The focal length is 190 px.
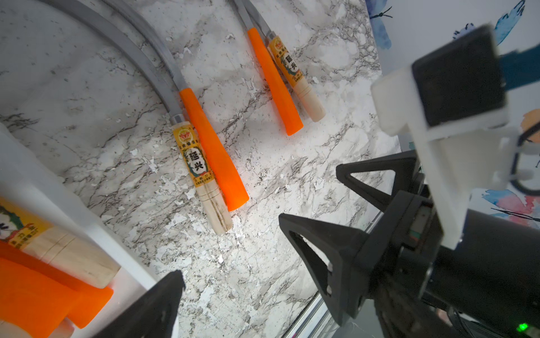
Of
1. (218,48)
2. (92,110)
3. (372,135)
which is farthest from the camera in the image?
(372,135)

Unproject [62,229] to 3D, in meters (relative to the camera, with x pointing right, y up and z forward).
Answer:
(-0.184, -0.047, 0.165)

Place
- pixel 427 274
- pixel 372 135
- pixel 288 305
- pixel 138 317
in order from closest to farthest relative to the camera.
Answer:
pixel 138 317 < pixel 427 274 < pixel 288 305 < pixel 372 135

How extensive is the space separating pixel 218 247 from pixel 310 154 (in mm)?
201

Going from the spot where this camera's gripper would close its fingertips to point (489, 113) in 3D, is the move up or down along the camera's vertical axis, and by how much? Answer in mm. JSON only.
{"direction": "up", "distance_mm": 71}

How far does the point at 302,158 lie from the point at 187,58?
0.685 feet

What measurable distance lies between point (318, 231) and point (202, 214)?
16.0cm

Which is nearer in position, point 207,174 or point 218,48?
point 207,174

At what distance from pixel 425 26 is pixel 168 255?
0.641m

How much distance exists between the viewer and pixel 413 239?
0.347ft

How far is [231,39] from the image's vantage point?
25.0 centimetres

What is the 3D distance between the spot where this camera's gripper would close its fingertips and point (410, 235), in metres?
0.082

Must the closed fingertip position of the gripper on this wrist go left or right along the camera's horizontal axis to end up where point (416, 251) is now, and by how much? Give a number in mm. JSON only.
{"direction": "right", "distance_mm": 76}

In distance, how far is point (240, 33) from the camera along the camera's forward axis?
0.257 m

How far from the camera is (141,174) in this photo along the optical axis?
20.2cm

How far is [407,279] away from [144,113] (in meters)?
0.256

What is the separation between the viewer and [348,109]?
380mm

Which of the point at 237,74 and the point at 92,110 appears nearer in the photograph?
the point at 92,110

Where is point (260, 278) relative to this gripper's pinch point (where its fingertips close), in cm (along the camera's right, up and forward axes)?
(-1.8, -9.8, 18.7)

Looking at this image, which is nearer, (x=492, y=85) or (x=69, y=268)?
(x=492, y=85)

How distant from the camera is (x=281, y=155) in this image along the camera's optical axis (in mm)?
297

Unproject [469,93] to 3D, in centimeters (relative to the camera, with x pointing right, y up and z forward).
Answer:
(7.4, 2.8, 7.1)

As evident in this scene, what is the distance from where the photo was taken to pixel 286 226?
0.156 m

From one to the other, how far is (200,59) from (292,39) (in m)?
0.158

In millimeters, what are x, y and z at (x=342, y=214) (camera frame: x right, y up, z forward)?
(141, -79, 379)

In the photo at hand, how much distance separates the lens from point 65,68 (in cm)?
17.0

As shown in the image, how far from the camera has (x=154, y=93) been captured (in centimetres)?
20.8
